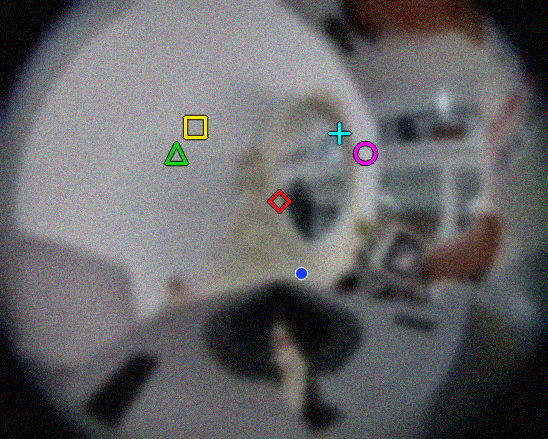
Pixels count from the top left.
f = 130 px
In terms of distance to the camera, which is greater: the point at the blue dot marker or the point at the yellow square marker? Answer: The point at the blue dot marker.
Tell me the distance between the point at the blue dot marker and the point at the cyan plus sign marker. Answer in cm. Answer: ~66.6 cm.
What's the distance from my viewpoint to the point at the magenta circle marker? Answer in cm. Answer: ~66.2 cm.
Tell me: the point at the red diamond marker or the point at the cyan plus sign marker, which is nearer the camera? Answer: The point at the red diamond marker.
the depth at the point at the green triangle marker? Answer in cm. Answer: ~23.6 cm.
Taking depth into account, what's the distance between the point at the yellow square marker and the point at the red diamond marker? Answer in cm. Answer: ~28.5 cm.
